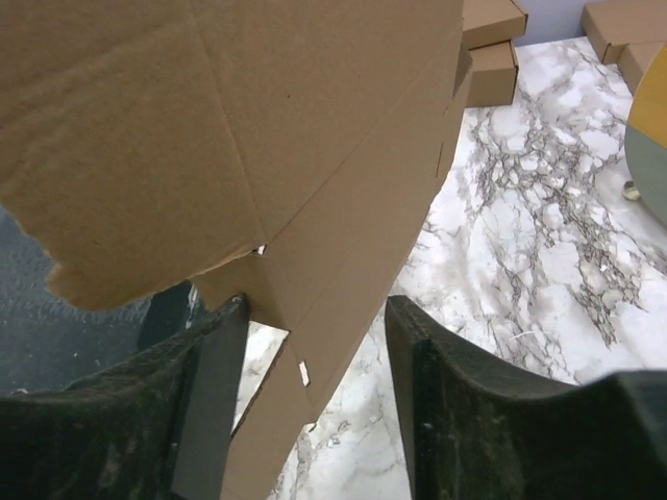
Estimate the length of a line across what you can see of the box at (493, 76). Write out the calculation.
Physical size ≈ 8.8 cm
Edges: (491, 105), (496, 44)
Size in the image = √((496 - 491)² + (105 - 44)²) = 61 px
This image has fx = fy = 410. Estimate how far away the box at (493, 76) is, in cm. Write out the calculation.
Distance = focal length × physical size / size in the image = 410 × 8.8 / 61 = 59.1 cm
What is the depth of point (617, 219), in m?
0.464
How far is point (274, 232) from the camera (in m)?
0.140
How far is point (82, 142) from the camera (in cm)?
8.6
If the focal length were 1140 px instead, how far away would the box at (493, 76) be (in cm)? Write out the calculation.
Distance = focal length × physical size / size in the image = 1140 × 8.8 / 61 = 164.5 cm
